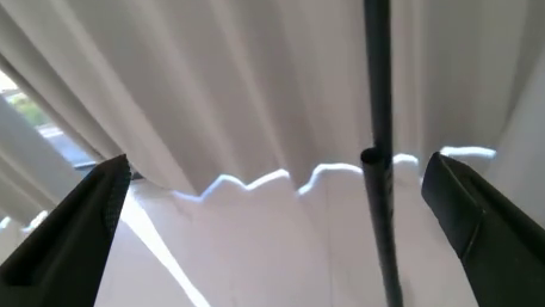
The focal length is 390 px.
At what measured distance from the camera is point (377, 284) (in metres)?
1.090

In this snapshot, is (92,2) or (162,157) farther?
(162,157)

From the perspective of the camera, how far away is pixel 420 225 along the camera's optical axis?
3.917 ft

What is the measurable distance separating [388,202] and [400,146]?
87.3 cm

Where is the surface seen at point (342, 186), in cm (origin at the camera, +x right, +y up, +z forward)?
(24.2, -11.9, 136.7)

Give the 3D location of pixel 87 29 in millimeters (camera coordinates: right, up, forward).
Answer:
(-499, 334, 1024)

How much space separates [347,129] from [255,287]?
585mm

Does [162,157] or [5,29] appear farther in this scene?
[162,157]

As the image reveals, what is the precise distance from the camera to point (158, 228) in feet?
4.727

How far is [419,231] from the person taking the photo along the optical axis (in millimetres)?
1180

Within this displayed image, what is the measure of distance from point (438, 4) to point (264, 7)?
0.415m

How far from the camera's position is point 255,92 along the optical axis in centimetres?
112.9

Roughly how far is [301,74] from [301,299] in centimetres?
65.9

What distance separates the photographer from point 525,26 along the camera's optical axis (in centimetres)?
98.2

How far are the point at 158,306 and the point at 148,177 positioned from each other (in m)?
0.514

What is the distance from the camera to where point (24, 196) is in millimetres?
1553

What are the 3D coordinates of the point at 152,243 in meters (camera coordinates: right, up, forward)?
(-0.453, -0.336, 1.403)

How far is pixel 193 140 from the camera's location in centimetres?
135.1

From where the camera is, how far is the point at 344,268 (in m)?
1.159

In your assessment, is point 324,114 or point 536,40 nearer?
point 536,40

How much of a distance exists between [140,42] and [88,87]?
265 mm
